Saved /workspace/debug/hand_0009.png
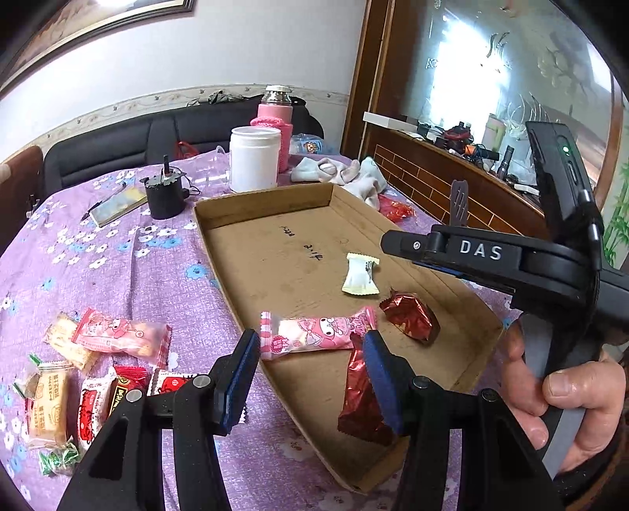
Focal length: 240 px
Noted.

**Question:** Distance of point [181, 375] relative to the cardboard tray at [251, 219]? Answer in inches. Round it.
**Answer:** The distance from the cardboard tray at [251, 219] to point [181, 375] is 8 in.

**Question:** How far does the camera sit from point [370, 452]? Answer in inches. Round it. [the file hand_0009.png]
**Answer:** Relative to the camera, point [370, 452] sits at a depth of 5 in.

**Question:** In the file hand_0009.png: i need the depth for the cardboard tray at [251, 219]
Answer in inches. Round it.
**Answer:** The cardboard tray at [251, 219] has a depth from the camera of 12 in.

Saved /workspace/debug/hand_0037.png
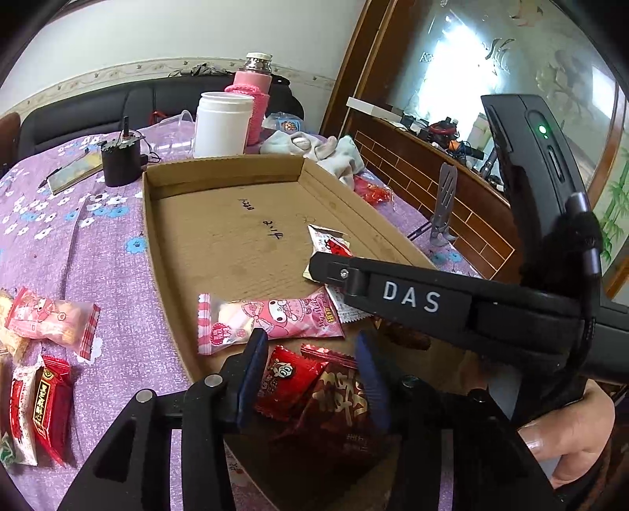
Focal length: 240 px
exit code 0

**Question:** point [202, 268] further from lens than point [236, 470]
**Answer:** Yes

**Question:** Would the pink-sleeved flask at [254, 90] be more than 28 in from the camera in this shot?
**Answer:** No

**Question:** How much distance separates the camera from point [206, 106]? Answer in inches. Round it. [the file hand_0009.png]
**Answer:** The range from the camera to point [206, 106] is 42 in.

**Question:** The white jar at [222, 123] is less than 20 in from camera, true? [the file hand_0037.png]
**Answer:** Yes

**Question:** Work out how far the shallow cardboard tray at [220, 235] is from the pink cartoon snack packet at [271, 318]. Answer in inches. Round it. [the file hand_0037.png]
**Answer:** A straight line from the shallow cardboard tray at [220, 235] to the pink cartoon snack packet at [271, 318] would be 4 in long.

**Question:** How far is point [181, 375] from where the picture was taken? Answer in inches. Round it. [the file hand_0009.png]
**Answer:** The range from the camera to point [181, 375] is 6 in.

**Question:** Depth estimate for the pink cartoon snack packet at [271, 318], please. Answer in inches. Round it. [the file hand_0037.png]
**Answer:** The pink cartoon snack packet at [271, 318] has a depth from the camera of 6 in.

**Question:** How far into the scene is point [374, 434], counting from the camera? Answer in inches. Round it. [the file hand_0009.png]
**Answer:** Point [374, 434] has a depth from the camera of 5 in.

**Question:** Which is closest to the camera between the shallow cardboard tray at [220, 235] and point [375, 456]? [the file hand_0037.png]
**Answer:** Between the shallow cardboard tray at [220, 235] and point [375, 456], the one that comes first in depth is point [375, 456].

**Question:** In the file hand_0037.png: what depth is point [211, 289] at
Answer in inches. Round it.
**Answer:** The distance between the camera and point [211, 289] comes out to 6 in.

